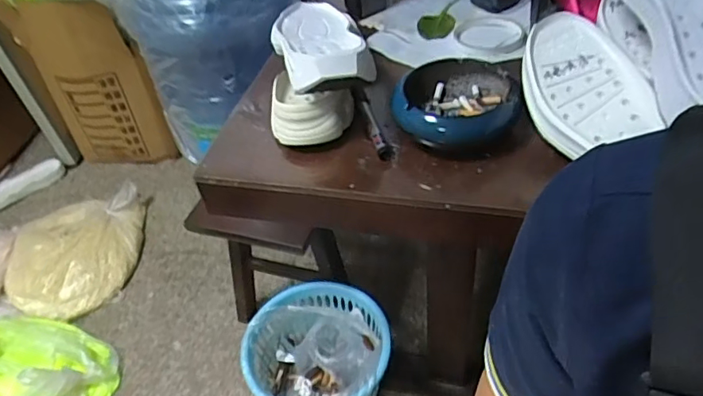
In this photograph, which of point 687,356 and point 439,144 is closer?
point 687,356

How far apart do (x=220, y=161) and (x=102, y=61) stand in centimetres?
96.6

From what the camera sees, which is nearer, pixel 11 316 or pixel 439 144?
pixel 439 144

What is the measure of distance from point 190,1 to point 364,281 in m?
0.84

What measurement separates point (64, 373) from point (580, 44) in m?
1.14

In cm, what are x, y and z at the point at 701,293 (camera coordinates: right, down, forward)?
(13.3, 3.6, 20.6)

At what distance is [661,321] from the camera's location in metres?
0.21

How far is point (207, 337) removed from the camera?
1245 millimetres

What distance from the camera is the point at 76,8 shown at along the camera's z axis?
1.33 meters

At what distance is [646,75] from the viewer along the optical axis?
548 mm

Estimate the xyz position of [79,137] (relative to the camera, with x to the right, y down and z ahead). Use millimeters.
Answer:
(-789, -174, 1572)

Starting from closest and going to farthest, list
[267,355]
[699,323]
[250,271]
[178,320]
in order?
[699,323]
[267,355]
[250,271]
[178,320]

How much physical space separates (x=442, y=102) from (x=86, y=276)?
1.08 m

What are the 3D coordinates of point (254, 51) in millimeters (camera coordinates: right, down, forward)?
(-143, -217, 802)

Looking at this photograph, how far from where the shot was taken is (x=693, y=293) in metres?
0.21

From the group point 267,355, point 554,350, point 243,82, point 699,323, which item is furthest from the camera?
point 267,355

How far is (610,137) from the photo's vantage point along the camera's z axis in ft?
1.72

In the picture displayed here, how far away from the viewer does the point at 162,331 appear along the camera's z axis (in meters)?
1.28

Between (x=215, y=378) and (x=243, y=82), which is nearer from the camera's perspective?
(x=243, y=82)

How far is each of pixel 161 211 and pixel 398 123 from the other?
1105 millimetres

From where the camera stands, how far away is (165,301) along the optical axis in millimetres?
1333

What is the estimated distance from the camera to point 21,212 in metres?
1.59

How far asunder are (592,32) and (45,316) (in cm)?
128.3
